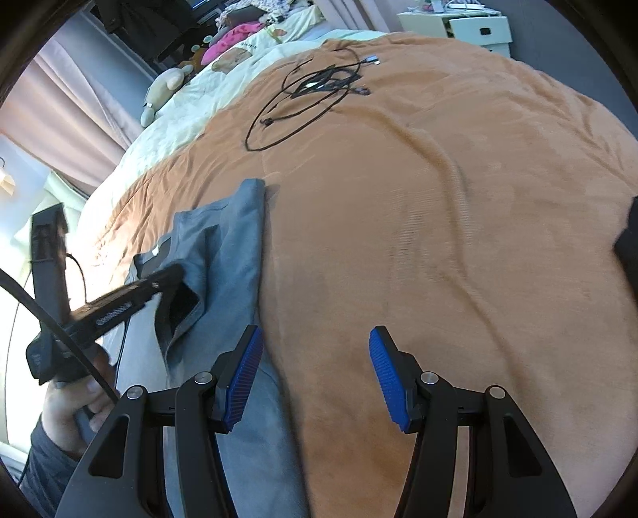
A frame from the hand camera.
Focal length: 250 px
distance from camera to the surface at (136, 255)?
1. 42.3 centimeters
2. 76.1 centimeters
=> 1.
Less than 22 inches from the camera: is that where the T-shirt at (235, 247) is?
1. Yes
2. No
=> 1.
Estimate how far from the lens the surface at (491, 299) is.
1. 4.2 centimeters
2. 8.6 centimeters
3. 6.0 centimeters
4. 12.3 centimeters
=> 4.
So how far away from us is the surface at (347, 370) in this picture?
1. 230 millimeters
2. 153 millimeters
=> 2.
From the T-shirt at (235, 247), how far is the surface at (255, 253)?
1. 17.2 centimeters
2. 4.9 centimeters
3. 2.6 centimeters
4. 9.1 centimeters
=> 3.
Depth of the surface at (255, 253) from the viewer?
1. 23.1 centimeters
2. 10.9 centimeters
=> 1.
